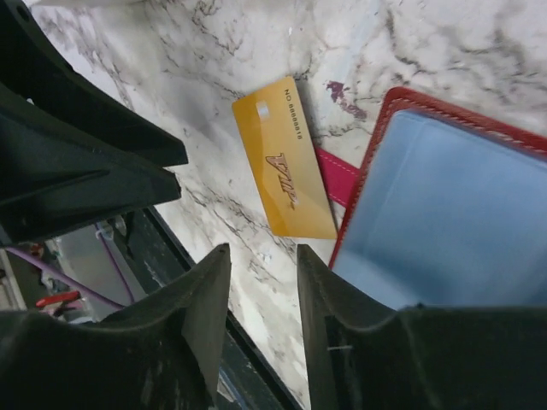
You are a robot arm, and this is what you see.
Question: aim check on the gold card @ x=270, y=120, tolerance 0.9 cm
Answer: No

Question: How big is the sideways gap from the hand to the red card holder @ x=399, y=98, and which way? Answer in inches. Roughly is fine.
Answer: 2 in right

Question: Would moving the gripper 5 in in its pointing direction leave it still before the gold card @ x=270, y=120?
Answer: No

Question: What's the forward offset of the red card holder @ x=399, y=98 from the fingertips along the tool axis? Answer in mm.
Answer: Approximately 35 mm

